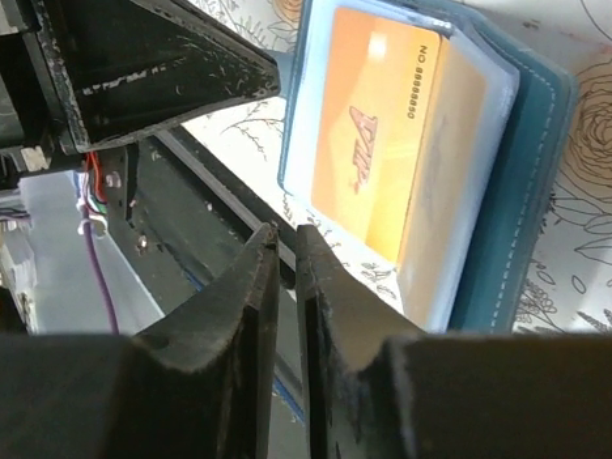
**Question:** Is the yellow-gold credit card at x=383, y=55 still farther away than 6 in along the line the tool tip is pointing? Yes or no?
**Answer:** No.

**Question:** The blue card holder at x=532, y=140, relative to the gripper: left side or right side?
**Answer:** Right.

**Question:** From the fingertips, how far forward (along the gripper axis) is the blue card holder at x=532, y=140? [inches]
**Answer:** Approximately 0.5 in.

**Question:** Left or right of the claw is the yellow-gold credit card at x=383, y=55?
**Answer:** Right.

